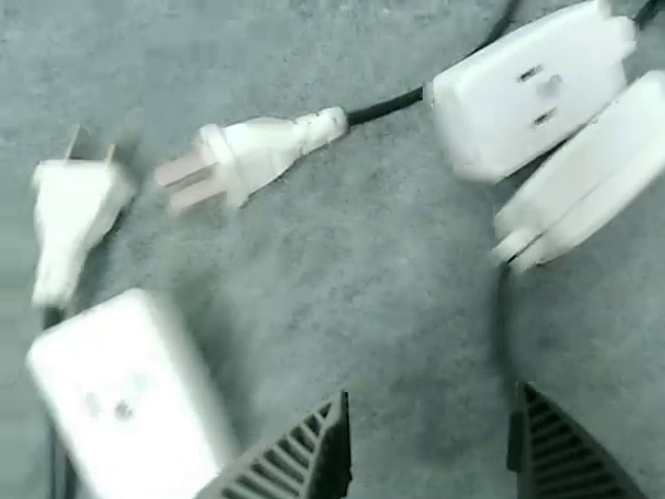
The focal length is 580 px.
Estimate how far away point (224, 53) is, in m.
0.186
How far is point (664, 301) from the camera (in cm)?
16.4
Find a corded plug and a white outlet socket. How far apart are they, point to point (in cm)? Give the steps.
Corded plug: pixel (251, 152), depth: about 15.8 cm
White outlet socket: pixel (121, 400), depth: about 13.7 cm
Gap in the image plane: about 6.9 cm
Depth gap = 15.8 - 13.7 = 2.1 cm
Straight-line distance = sqrt(gap in the image plane^2 + depth gap^2) = sqrt(6.9^2 + 2.1^2) = 7.2 cm
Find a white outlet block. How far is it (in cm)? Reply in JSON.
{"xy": [529, 85], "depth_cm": 15.2}
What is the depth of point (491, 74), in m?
0.149
